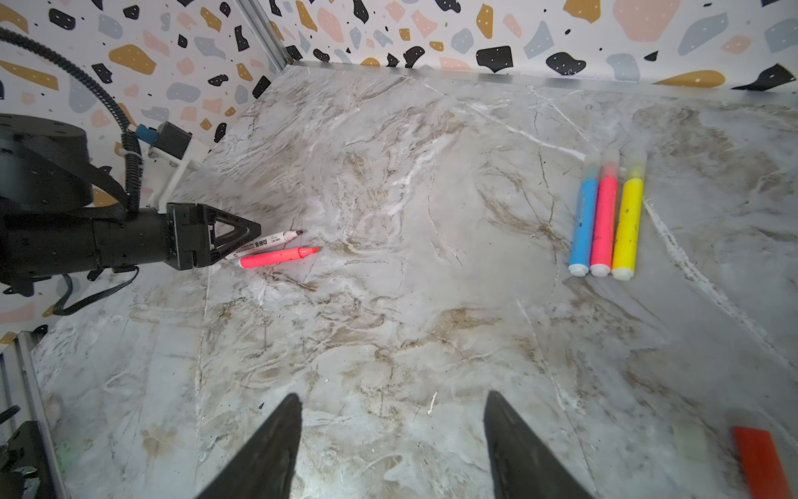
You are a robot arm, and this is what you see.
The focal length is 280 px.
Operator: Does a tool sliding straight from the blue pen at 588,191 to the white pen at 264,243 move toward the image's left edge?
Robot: Yes.
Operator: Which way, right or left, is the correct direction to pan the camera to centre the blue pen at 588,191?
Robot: Right.
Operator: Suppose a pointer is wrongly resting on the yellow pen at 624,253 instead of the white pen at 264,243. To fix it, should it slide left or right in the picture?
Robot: Left.
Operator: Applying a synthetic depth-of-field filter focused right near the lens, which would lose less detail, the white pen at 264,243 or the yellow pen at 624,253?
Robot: The yellow pen.
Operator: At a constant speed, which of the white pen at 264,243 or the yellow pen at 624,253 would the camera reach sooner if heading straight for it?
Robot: The yellow pen.
